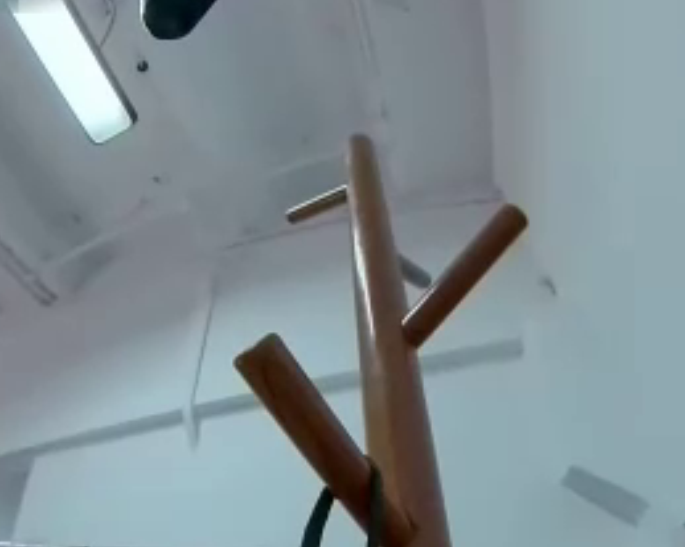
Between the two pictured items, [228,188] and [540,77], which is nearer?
[540,77]

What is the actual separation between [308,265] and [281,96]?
31.17 inches

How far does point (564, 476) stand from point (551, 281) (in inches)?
31.59

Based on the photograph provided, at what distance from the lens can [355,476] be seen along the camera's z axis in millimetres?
121

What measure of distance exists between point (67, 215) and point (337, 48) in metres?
1.803

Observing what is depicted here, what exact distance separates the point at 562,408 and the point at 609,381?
16.6 centimetres

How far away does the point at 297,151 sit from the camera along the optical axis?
6.807 ft

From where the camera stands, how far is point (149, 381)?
5.430 ft

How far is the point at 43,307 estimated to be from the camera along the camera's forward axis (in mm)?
2585

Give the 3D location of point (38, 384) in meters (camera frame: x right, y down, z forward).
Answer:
(-1.740, 0.502, 1.956)

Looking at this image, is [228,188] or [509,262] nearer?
[509,262]

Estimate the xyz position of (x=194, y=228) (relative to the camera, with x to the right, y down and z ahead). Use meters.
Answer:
(-0.785, -0.262, 2.183)

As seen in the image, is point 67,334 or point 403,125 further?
point 67,334

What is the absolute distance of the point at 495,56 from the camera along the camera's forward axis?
1.585 metres

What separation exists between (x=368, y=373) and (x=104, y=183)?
2494 mm

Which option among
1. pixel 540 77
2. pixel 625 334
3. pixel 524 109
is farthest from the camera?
pixel 524 109

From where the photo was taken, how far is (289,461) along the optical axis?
1196 millimetres

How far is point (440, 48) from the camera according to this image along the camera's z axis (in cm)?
167.3

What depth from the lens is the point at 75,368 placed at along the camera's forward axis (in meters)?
1.930

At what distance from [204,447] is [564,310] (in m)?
1.417

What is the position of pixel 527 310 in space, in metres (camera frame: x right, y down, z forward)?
(0.674, 0.108, 1.387)

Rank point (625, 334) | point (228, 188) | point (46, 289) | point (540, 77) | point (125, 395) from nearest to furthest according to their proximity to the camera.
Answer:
point (625, 334) → point (540, 77) → point (125, 395) → point (228, 188) → point (46, 289)

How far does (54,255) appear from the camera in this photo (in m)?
2.401
